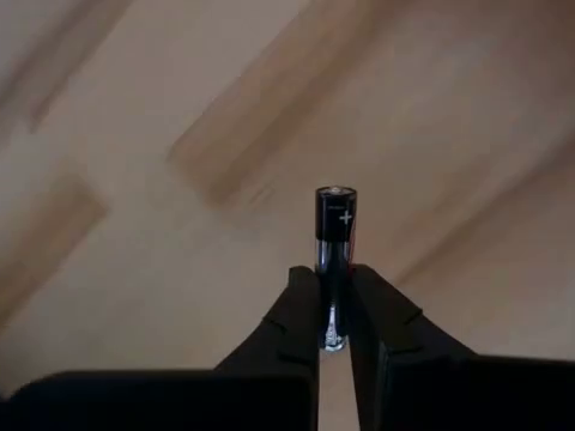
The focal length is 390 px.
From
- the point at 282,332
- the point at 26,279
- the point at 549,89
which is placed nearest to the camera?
the point at 282,332

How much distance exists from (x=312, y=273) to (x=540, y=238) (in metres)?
0.093

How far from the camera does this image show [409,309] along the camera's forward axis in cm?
7.7

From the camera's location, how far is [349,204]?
94 mm

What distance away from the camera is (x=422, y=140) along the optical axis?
13.4cm

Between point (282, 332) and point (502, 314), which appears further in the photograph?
point (502, 314)

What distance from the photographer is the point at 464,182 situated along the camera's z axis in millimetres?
136

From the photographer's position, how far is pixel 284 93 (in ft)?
0.438

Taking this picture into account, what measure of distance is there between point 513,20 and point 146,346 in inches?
6.92

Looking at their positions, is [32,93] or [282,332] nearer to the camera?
[282,332]

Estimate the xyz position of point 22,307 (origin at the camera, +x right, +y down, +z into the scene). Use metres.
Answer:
(-0.107, 0.037, 0.153)

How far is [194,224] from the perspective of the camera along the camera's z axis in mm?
144

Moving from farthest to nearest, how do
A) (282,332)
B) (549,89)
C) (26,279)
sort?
(26,279)
(549,89)
(282,332)

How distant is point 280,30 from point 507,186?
0.310 ft

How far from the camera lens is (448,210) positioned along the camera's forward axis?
0.453 feet

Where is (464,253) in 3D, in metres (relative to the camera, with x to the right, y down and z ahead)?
(0.064, 0.014, 0.141)

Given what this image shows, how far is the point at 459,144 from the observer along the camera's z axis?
13.4 centimetres

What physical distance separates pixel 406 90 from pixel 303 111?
1.39 inches

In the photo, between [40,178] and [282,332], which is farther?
[40,178]

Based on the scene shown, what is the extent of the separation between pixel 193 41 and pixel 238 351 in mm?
109

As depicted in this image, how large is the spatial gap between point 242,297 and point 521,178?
4.28 inches

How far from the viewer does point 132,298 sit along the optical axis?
15.0 cm

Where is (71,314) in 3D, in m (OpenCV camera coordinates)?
(-0.087, 0.040, 0.153)
